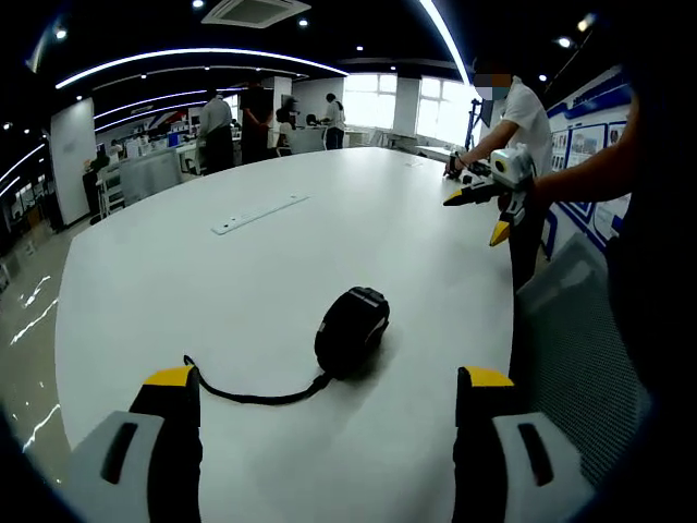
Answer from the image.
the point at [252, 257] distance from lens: 39 cm
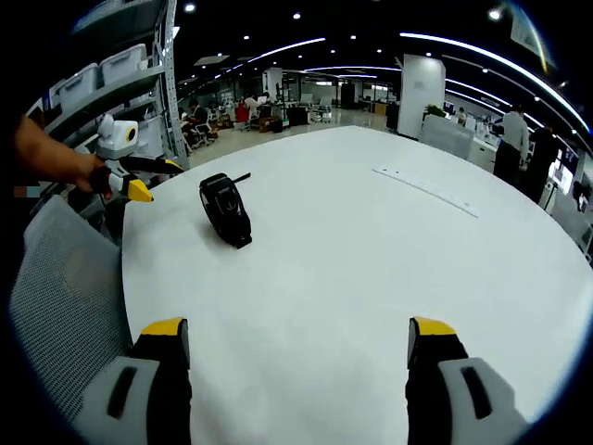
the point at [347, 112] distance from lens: 514 cm
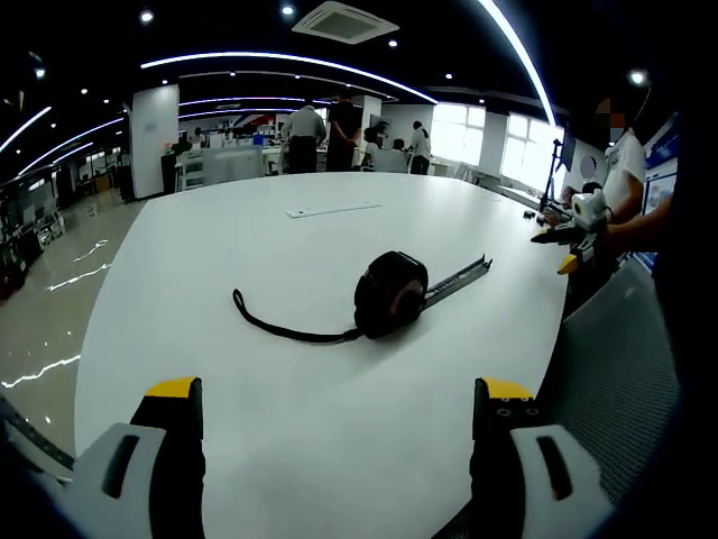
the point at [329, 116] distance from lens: 251 cm
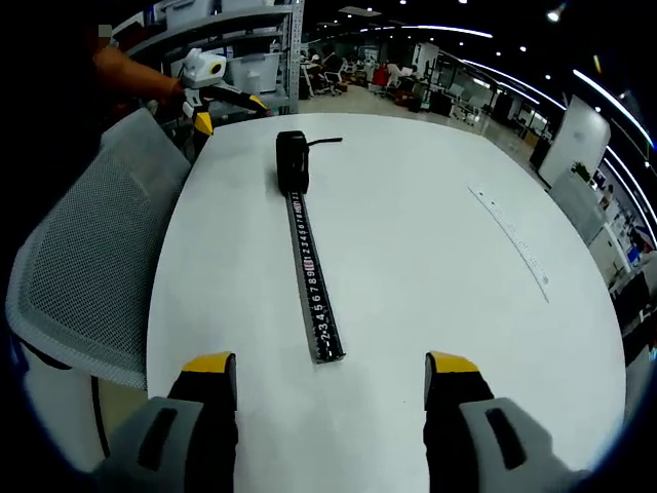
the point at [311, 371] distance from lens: 17 cm
